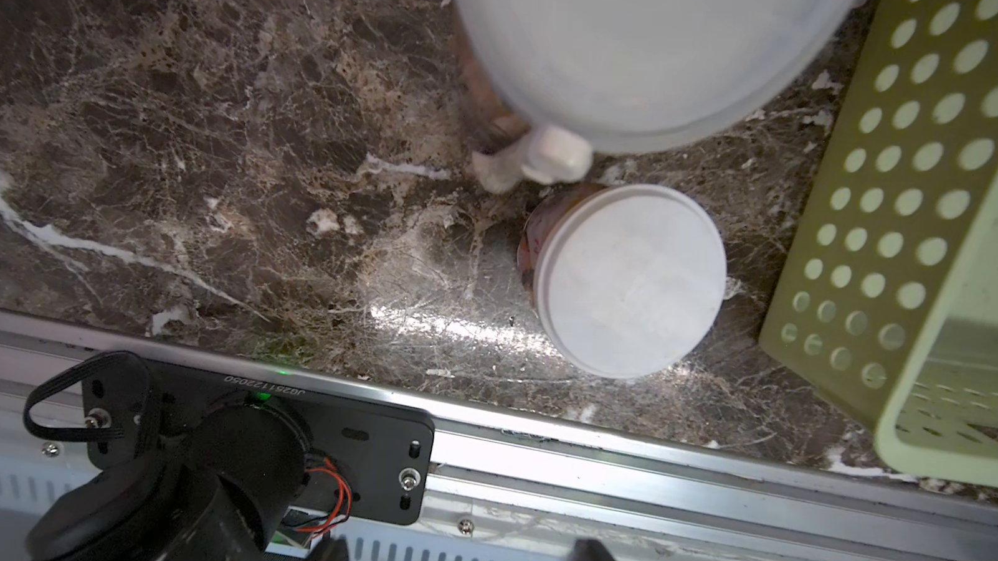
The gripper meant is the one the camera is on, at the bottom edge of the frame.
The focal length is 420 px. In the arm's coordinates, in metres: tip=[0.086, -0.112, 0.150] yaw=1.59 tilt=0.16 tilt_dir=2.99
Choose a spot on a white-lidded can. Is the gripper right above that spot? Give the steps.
White-lidded can: pixel (620, 251)
Spot straight below the gripper: (456, 337)
Error right in the image: about 0.056 m
Error up in the image: about 0.055 m
Image right, in the arm's axes = (cos(yaw), sin(yaw)) = (cos(1.59), sin(1.59)) = (-0.019, 1.000)
Image up, in the arm's axes = (-sin(yaw), cos(yaw)) = (-1.000, -0.019)
Move = error right * image right + error up * image up = 0.056 * (-0.019, 1.000) + 0.055 * (-1.000, -0.019) = (-0.056, 0.055) m
Goal = tip + move = (0.086, -0.112) + (-0.056, 0.055) = (0.030, -0.057) m
Length of the move = sqrt((-0.056)^2 + 0.055^2) = 0.078 m
Lined up (within 0.02 m)? 0.078 >= 0.02, so no
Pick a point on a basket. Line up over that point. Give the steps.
Basket: pixel (919, 315)
Spot straight below the gripper: (456, 337)
Error right in the image: about 0.160 m
Error up in the image: about 0.034 m
Image right, in the arm's axes = (cos(yaw), sin(yaw)) = (cos(1.59), sin(1.59)) = (-0.019, 1.000)
Image up, in the arm's axes = (-sin(yaw), cos(yaw)) = (-1.000, -0.019)
Move = error right * image right + error up * image up = 0.160 * (-0.019, 1.000) + 0.034 * (-1.000, -0.019) = (-0.037, 0.159) m
Goal = tip + move = (0.086, -0.112) + (-0.037, 0.159) = (0.049, 0.047) m
Length of the move = sqrt((-0.037)^2 + 0.159^2) = 0.163 m
Lined up to begin with (within 0.02 m)? 0.163 >= 0.02, so no
